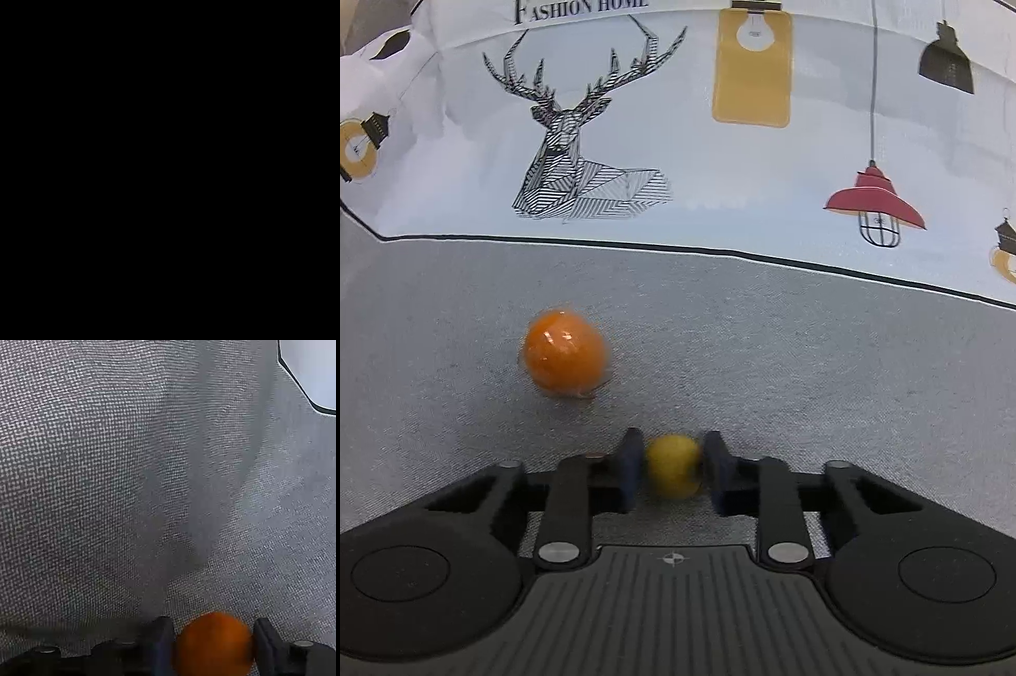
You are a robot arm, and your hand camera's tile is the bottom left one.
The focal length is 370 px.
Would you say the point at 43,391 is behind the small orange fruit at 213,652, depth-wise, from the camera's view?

no

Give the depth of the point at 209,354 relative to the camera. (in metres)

0.143 m

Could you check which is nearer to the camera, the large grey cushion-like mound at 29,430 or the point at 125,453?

the large grey cushion-like mound at 29,430

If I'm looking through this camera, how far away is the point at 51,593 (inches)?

4.2 in

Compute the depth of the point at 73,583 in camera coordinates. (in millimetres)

112 mm

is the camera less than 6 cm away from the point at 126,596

no

